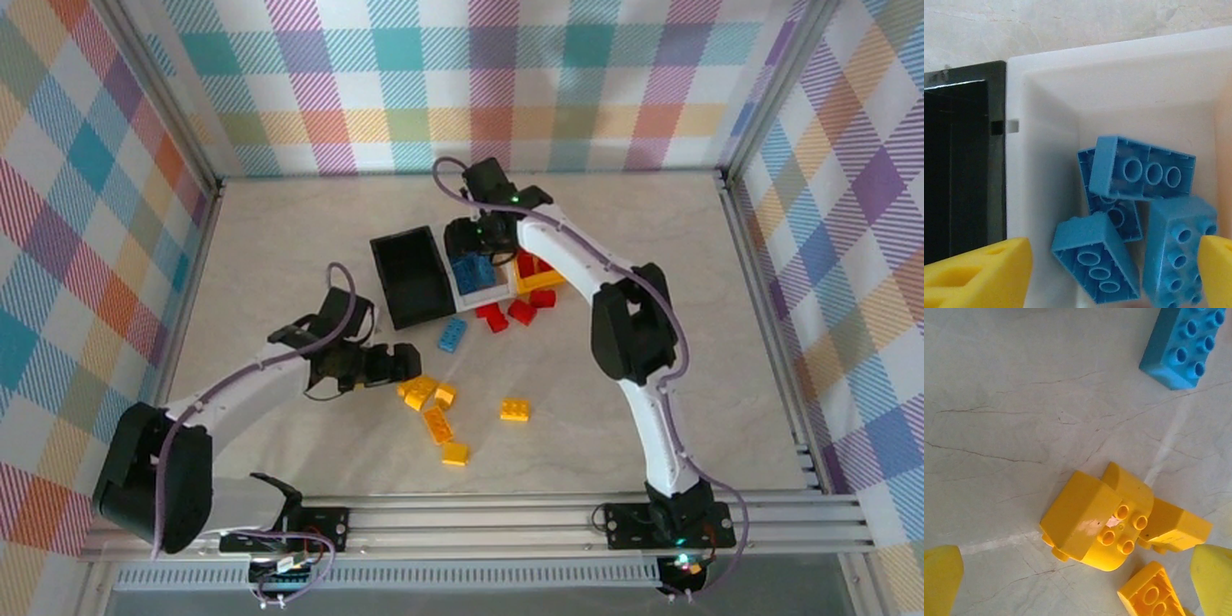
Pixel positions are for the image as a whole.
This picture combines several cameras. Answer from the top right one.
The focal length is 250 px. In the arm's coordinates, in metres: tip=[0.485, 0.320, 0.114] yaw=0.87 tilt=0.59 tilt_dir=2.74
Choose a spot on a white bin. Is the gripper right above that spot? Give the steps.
White bin: pixel (1132, 70)
Spot straight below the gripper: (1134, 222)
Offset right in the picture ≈ 0.005 m
Offset up in the picture ≈ 0.080 m
Picture right, in the arm's axes = (cos(yaw), sin(yaw)) = (cos(0.87), sin(0.87)) = (0.645, 0.764)
Picture up, in the arm's axes = (-sin(yaw), cos(yaw)) = (-0.764, 0.645)
Move = offset right × picture right + offset up × picture up = 0.005 × (0.645, 0.764) + 0.080 × (-0.764, 0.645) = (-0.058, 0.055) m
Target = tip + move = (0.485, 0.320) + (-0.058, 0.055) = (0.427, 0.375) m
Distance to move = √((-0.058)² + 0.055²) = 0.080 m
Lined up (within 0.02 m)? 0.080 ≥ 0.02, so no
